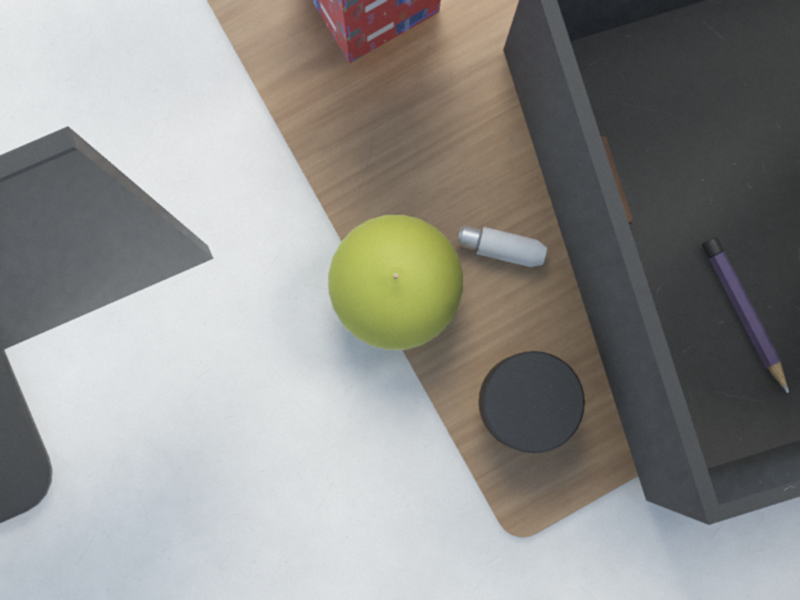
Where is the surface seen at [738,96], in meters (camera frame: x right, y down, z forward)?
(0.216, -0.130, 0.873)

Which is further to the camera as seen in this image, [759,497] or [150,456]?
[150,456]

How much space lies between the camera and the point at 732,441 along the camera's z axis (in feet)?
2.810

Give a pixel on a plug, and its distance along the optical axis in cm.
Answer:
[503,246], 85.0 cm

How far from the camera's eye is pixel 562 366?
32.17 inches

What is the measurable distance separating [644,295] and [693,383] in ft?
0.600

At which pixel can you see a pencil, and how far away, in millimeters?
(744, 309), 853 millimeters

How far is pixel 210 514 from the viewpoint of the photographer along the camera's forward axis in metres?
0.857

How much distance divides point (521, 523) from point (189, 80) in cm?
35.2

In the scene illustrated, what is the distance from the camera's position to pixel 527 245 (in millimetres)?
851

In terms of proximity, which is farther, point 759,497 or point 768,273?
point 768,273

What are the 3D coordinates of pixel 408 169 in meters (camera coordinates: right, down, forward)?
(0.005, -0.083, 0.871)

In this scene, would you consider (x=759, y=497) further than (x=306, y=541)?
No

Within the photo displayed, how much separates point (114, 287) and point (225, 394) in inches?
7.20

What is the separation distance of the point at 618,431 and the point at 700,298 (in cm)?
9.9

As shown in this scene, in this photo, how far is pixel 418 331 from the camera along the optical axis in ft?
2.631

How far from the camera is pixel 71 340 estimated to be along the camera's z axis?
864 mm

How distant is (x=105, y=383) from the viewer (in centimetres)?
86.2

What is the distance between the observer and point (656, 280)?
34.00 inches
